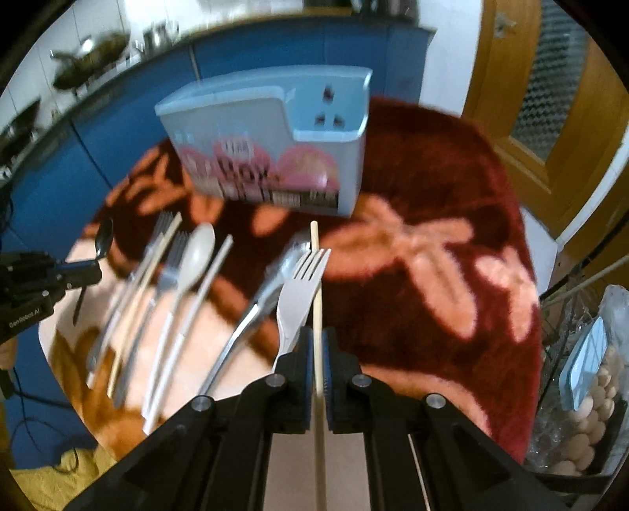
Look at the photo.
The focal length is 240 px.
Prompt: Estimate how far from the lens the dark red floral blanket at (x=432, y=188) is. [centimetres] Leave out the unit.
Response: 23.4

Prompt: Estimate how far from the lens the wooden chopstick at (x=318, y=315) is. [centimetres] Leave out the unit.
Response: 12.6

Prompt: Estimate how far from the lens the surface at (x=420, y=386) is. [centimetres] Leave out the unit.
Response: 14.1

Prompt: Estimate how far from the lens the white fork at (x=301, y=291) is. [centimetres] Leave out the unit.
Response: 13.2

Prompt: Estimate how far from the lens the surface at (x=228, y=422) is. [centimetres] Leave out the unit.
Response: 6.2

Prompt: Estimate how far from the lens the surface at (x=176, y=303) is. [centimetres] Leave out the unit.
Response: 18.4

